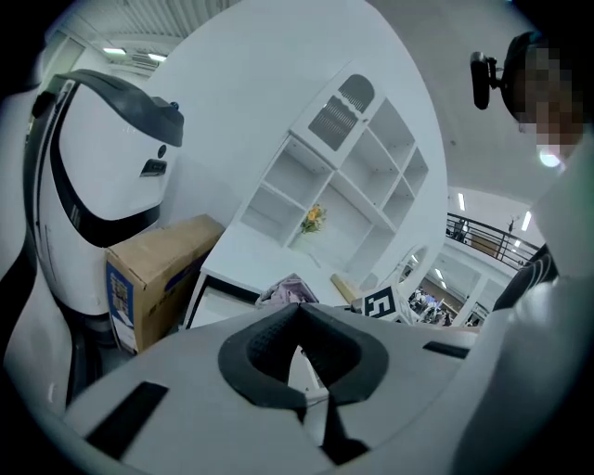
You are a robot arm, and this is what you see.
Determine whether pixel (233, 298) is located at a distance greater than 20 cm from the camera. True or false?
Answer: true
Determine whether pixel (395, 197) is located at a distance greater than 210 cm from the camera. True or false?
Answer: false
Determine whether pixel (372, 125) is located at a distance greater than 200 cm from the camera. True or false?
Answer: false
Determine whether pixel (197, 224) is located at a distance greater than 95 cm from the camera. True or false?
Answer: false
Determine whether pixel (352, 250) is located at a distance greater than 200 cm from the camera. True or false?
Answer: false
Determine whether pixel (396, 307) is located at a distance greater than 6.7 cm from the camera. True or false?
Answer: true
